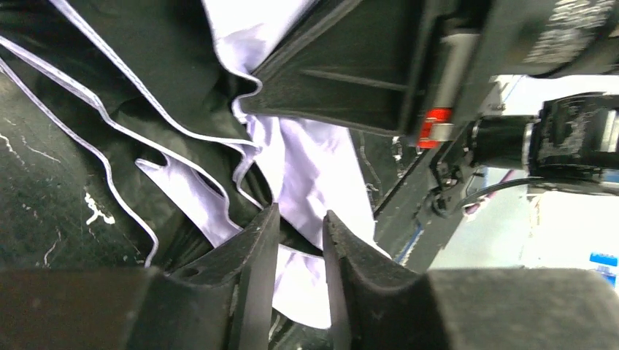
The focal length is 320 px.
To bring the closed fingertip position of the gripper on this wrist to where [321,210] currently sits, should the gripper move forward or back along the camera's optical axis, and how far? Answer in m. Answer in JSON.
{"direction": "forward", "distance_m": 0.021}

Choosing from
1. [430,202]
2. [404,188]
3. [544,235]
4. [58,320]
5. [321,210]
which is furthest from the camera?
[544,235]

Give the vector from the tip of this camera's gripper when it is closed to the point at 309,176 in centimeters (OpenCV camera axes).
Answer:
(0.6, -1.9, 2.0)

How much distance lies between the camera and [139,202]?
13.9 centimetres

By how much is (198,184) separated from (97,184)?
41 mm

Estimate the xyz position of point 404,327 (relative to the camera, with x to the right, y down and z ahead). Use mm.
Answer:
(13, 19, 41)

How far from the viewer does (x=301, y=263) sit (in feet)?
0.591

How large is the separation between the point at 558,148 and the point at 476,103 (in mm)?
248

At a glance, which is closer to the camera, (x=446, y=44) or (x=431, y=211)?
(x=446, y=44)

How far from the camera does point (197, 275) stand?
7.2 centimetres

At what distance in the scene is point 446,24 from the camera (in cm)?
10.6

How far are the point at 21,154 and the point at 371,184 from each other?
0.706 ft

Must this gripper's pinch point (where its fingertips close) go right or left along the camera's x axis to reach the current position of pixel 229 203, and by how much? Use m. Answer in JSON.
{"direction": "left", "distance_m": 0.034}

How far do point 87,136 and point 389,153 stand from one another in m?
0.217

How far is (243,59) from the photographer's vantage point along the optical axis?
4.95 inches

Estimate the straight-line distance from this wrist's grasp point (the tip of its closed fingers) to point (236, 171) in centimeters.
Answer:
3.7

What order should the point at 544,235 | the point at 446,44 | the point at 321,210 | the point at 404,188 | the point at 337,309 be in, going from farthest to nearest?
the point at 544,235 > the point at 404,188 > the point at 321,210 > the point at 446,44 > the point at 337,309

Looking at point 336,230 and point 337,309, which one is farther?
point 336,230

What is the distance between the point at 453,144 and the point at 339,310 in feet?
1.044

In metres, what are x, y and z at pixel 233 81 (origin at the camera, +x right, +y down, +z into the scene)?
(-0.031, -0.043, 0.139)

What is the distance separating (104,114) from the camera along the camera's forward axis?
11.4cm

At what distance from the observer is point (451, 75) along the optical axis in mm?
115

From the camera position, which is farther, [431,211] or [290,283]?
[431,211]

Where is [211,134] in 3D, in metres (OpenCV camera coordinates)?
(-0.040, -0.019, 0.136)

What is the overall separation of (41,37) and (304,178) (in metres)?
0.121

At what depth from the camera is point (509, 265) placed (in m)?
0.607

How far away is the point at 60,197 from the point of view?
120 millimetres
